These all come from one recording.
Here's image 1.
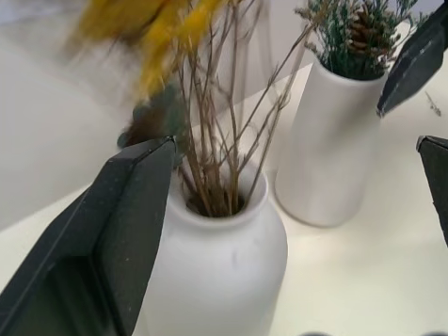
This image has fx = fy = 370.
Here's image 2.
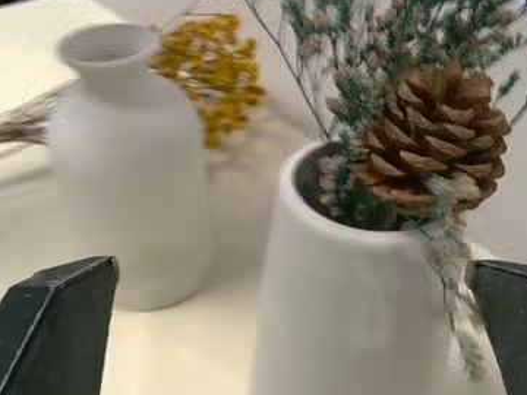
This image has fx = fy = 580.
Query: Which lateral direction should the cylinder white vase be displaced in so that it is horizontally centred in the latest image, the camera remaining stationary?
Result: right
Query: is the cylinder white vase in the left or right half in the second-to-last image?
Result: right
